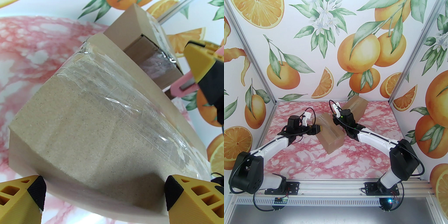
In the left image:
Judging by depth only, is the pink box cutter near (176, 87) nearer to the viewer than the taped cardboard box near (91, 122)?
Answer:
no
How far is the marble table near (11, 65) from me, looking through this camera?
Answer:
21.9 cm
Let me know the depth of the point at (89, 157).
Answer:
7.7 cm
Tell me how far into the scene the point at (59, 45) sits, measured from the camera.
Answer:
31.6 cm
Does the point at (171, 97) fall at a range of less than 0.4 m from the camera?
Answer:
yes
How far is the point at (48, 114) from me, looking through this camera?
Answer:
7.2 cm
